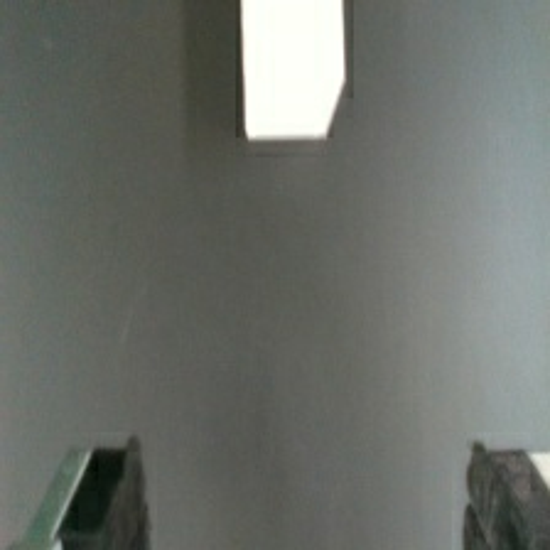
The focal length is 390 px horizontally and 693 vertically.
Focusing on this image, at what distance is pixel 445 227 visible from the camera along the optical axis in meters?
0.149

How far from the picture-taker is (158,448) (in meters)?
0.136

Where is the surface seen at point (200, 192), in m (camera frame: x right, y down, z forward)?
(-0.030, -0.016, 0.145)

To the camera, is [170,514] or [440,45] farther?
[440,45]

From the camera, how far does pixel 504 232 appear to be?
0.493 ft

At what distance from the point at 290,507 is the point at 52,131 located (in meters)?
0.117

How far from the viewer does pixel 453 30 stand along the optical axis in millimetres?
156

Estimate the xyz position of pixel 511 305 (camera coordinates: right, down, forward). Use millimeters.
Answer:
(88, 7, 148)

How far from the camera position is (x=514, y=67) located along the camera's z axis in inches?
6.14

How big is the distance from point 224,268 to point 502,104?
0.115 m

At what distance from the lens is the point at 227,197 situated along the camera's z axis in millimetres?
146

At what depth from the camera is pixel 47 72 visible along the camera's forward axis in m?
0.146

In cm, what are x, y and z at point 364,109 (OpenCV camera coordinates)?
(3.3, -3.5, 15.2)

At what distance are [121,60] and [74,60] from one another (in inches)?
0.68

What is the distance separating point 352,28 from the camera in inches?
6.07

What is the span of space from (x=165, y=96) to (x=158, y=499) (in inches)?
3.26

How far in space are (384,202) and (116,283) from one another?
0.101 m

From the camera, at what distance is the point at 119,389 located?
137mm

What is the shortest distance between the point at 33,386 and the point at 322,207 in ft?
0.359
